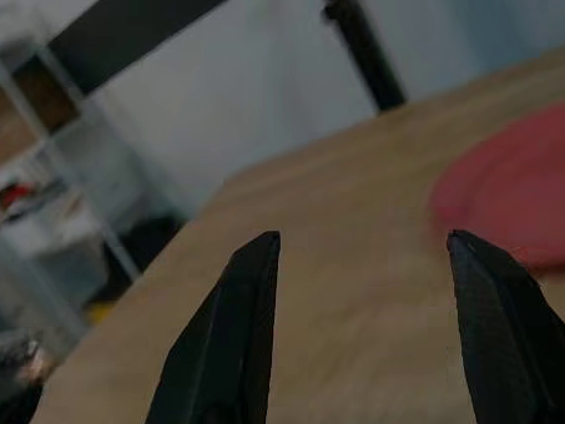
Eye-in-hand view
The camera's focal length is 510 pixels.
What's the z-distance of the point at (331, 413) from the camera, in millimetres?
Around 270 mm.

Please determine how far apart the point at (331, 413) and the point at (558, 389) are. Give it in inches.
Around 8.6 in.

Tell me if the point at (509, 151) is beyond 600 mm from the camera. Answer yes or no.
No.

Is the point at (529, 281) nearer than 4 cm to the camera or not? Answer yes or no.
No.

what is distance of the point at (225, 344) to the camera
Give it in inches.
Around 2.9 in.

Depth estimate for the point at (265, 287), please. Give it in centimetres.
Around 8.6 cm.

